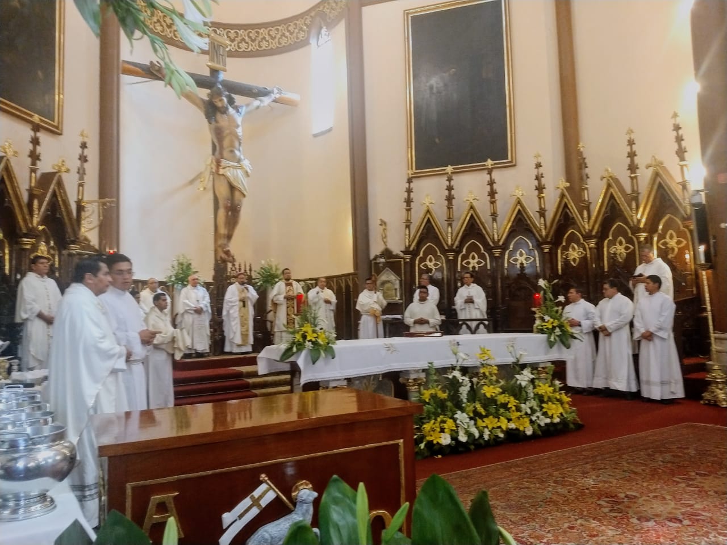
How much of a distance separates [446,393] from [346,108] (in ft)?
29.7

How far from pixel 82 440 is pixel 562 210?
879cm

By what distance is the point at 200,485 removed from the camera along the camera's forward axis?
1877 mm

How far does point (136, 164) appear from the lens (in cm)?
1222

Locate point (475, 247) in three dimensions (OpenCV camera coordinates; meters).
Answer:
(2.23, -0.51, 11.01)

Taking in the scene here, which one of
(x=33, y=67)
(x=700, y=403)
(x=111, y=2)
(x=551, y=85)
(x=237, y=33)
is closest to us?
(x=111, y=2)

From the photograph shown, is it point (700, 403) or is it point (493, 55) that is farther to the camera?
point (493, 55)

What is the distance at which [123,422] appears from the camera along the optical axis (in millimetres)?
2184

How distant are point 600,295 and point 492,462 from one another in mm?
5921

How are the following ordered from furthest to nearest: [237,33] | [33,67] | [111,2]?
1. [237,33]
2. [33,67]
3. [111,2]

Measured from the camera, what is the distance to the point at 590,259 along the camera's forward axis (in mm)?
9641

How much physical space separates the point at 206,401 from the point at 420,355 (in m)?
3.43

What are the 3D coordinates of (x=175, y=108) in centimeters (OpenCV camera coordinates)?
(-453, -397, 1327)

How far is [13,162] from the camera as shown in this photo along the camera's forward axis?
325 inches

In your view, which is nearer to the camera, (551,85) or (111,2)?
(111,2)

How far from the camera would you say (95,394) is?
3592 millimetres

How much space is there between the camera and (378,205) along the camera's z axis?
12.3m

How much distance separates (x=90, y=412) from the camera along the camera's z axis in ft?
12.1

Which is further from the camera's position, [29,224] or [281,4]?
[281,4]

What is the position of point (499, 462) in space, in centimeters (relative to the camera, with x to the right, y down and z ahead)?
(113, 159, 459)

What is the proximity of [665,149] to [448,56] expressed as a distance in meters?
4.83

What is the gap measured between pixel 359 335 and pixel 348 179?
371cm

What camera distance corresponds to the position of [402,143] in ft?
40.3
